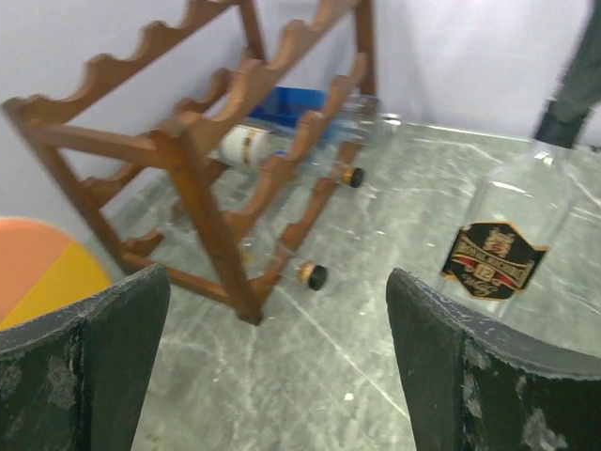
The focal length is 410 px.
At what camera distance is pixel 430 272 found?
19.44 inches

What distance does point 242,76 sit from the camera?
0.36m

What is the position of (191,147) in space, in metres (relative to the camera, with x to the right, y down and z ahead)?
(-0.085, -0.060, 0.311)

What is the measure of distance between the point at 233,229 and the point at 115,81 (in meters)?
0.24

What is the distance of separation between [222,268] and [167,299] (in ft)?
0.87

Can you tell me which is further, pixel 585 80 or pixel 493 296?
pixel 493 296

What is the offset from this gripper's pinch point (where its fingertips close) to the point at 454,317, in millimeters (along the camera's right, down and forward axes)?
(45, 3, -53)

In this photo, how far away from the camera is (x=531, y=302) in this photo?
44.5 centimetres

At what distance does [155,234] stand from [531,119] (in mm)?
622

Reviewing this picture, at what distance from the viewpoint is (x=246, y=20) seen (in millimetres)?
673

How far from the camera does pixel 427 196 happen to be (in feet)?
1.92

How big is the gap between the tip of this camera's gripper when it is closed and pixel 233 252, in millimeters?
254

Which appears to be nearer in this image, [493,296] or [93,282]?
[493,296]

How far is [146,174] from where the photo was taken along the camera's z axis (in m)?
0.71

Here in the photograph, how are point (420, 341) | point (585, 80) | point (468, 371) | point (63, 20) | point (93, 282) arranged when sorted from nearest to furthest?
point (468, 371) < point (420, 341) < point (585, 80) < point (93, 282) < point (63, 20)

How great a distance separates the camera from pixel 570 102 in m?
0.27

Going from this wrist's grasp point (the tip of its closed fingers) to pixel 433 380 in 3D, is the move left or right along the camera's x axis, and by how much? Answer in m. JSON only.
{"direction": "right", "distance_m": 0.041}

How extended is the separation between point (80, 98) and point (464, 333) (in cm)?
47.4

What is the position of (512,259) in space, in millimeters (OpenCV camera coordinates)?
(161, 26, 310)

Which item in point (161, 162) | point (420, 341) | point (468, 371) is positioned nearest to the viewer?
point (468, 371)

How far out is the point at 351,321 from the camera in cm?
46.4

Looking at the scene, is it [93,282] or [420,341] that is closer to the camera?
[420,341]

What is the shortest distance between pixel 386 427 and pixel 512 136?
1.639ft

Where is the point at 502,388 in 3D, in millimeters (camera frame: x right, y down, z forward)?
(33, 27, 66)

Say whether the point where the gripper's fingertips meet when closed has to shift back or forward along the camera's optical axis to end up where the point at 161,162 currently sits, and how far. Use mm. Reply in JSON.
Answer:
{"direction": "forward", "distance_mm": 179}

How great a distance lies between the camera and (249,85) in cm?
36.7

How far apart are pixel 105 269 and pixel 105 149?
0.29 meters
